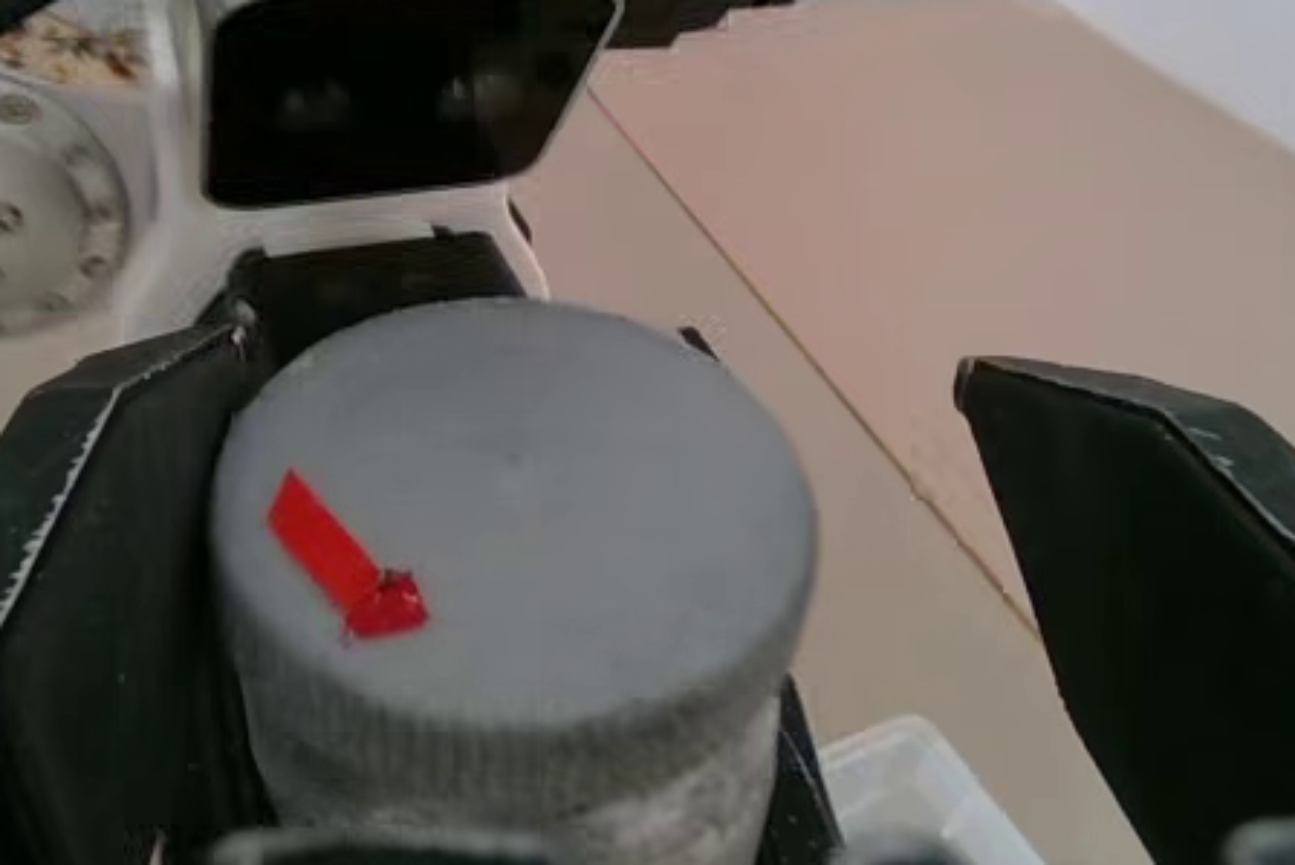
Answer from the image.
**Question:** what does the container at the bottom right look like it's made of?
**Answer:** translucent plastic

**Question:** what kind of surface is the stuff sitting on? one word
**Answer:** table

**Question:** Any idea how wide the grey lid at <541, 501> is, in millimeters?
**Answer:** 44

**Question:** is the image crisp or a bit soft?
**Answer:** a bit soft and blurry

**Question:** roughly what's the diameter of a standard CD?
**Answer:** about 12 cm

